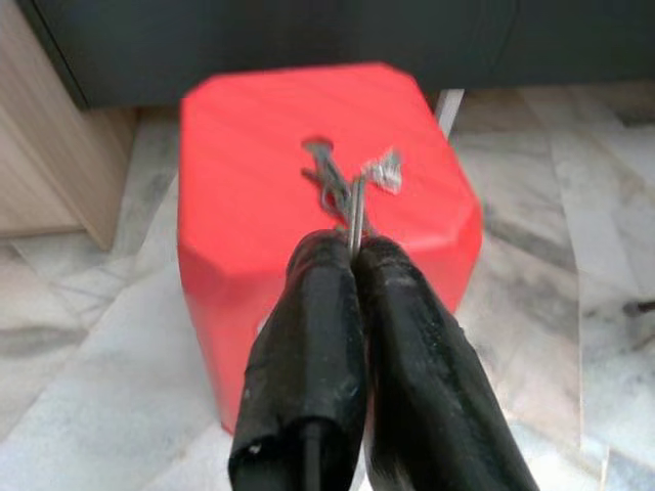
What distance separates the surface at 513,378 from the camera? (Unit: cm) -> 72.7
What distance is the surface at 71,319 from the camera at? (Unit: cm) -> 76.6
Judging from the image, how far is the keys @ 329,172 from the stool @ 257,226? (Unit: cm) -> 8.2
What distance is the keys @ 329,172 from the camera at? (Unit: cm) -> 35.9
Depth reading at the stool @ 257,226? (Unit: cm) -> 32.5
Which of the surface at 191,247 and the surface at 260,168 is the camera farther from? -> surface at 260,168
